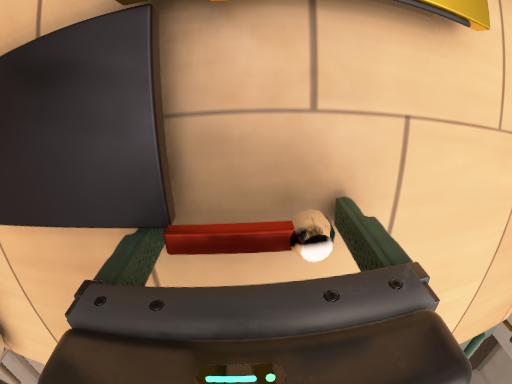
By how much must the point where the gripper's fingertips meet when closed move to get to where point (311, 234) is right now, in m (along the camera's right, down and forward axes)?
(0.030, 0.003, -0.046)

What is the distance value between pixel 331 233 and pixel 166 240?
3.19 inches

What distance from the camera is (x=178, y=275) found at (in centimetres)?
18.1

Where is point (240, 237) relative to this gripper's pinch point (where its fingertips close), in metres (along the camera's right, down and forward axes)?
(-0.003, 0.005, -0.040)

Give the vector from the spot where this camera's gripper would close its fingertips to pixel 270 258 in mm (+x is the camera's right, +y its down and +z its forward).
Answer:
(15, 30, 16)

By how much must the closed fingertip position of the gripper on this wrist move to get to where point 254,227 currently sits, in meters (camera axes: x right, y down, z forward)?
(0.004, 0.000, -0.038)

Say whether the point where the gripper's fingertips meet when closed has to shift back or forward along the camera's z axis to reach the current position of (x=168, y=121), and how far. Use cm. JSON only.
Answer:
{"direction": "back", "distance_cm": 2.3}

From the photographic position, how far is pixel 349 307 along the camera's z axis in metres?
0.06

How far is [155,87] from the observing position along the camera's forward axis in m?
0.11

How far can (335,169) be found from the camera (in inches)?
6.16

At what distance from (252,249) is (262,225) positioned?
1.3 cm

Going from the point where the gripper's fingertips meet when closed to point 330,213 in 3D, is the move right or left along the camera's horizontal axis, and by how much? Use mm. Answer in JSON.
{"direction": "right", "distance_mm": 54}

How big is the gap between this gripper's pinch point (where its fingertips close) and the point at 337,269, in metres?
0.08

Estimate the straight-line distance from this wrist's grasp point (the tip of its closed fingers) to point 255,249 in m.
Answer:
0.04

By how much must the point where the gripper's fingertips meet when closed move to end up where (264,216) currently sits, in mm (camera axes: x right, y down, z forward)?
(10, -1, 3)

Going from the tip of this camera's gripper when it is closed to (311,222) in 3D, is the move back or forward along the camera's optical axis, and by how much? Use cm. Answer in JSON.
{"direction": "back", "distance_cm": 4.2}

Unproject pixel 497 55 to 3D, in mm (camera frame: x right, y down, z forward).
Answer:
(201, -113, 125)

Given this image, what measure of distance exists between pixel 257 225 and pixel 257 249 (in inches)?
0.47

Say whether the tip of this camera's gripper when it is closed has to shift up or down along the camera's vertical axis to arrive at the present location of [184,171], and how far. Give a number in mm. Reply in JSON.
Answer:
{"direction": "up", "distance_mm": 29}

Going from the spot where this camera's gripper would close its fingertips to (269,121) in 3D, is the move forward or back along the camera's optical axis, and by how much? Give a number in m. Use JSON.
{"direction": "back", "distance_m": 0.020}
